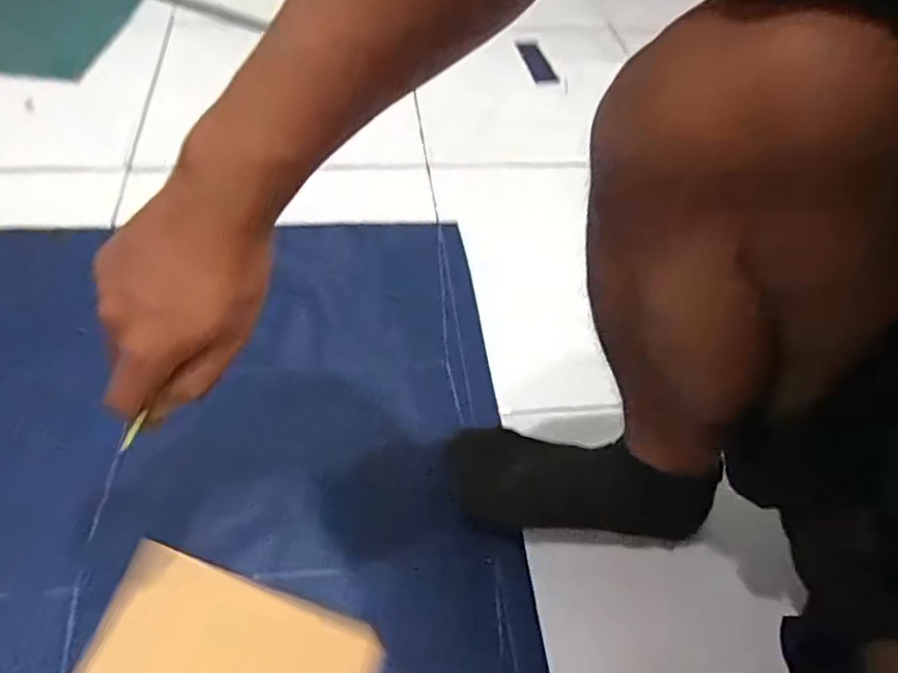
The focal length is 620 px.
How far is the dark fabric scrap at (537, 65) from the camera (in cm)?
104.0
